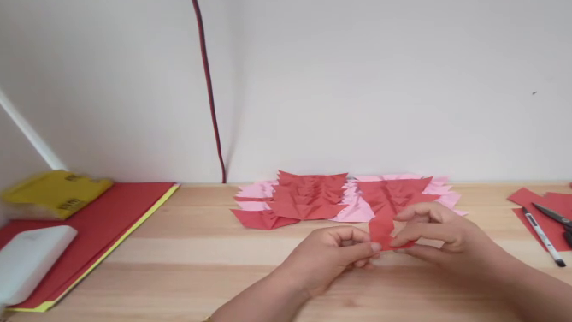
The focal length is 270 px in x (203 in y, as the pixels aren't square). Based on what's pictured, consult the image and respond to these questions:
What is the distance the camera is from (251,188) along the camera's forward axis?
51.5 centimetres

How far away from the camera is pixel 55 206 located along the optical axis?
557 mm

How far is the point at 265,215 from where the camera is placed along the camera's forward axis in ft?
1.43

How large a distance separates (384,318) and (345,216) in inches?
7.56

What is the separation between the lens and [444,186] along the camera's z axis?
420 mm

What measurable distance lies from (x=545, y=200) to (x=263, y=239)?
17.88 inches

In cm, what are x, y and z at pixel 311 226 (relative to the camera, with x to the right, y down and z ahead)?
(3.8, 13.3, 40.6)

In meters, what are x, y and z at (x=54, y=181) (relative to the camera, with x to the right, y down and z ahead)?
(-0.398, 0.058, 0.589)

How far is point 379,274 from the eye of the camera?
295 mm

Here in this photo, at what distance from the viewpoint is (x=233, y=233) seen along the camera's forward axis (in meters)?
0.42

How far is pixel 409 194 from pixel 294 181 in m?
0.20

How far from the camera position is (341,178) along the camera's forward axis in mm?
478

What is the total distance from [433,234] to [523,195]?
10.88 inches

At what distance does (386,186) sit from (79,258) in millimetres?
472

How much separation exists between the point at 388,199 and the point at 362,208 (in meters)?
0.04

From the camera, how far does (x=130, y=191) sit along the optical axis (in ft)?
1.93

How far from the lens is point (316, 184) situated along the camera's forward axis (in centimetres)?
46.6

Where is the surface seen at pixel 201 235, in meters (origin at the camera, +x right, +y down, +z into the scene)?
(-0.126, 0.152, 0.433)
